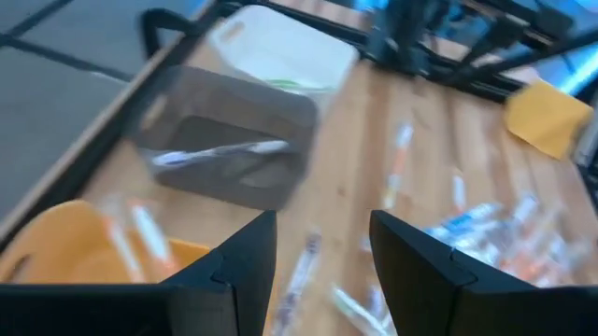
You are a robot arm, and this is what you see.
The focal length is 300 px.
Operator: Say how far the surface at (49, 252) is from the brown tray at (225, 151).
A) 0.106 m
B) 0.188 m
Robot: B
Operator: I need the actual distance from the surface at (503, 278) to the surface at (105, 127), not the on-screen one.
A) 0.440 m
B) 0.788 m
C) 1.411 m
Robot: A
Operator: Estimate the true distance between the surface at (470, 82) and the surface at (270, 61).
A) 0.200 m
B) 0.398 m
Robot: B
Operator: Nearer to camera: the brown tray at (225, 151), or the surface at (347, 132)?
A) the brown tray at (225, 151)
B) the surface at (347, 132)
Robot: A
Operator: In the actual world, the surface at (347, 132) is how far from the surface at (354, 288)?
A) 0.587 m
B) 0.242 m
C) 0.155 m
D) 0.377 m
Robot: B
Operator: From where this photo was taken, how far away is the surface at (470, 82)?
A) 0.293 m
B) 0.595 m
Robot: B
